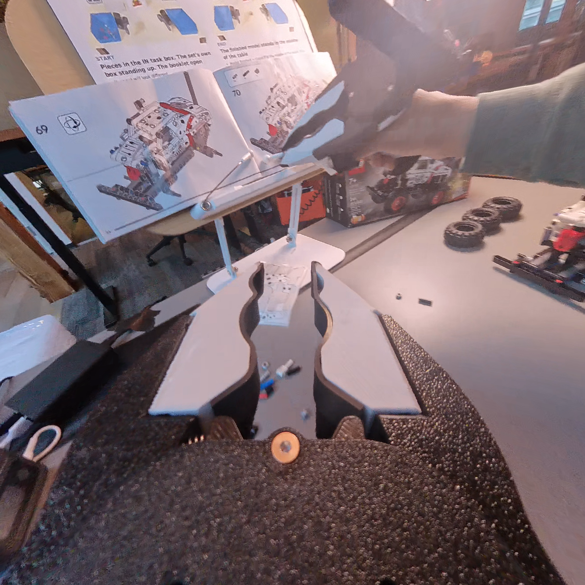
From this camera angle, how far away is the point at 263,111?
314 millimetres

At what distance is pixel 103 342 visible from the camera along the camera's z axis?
0.358 metres

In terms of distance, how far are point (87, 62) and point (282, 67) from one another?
0.718 ft

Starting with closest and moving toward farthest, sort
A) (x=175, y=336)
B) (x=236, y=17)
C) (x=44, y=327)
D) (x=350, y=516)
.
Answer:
(x=350, y=516)
(x=175, y=336)
(x=236, y=17)
(x=44, y=327)

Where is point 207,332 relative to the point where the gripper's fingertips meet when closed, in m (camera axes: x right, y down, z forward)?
(-0.030, 0.029, -0.065)

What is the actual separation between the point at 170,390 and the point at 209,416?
1.4cm

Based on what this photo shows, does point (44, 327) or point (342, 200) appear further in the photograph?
point (44, 327)

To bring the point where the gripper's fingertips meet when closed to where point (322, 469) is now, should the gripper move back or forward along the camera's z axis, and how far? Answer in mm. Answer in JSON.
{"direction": "back", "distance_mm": 104}

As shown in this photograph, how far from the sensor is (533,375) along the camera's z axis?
0.228 metres

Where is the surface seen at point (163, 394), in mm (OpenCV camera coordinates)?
(-35, 28, 67)

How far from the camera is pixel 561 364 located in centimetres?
23.1

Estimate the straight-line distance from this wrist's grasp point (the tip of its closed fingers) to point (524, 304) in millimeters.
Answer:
308

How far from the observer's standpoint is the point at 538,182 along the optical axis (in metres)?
0.510

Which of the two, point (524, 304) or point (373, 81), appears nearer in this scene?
point (373, 81)

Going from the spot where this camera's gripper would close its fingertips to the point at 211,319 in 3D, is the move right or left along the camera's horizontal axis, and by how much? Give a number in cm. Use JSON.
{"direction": "left", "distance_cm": 3.1}

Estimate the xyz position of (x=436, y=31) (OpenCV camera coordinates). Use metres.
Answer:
(0.102, -0.185, 0.174)

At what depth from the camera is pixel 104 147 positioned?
0.235 metres

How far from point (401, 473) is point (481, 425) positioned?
1.09 inches

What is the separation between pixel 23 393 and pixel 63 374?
0.143ft

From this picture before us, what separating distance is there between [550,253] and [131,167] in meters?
0.500

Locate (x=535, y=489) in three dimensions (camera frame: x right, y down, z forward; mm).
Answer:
(170, 138, 171)

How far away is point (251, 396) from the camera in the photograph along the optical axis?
0.243ft

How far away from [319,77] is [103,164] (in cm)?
31.2

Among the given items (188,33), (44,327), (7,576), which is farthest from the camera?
(44,327)

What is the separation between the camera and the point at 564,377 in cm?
22.2

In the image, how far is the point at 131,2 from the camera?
0.249 m

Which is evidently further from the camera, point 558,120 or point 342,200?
point 342,200
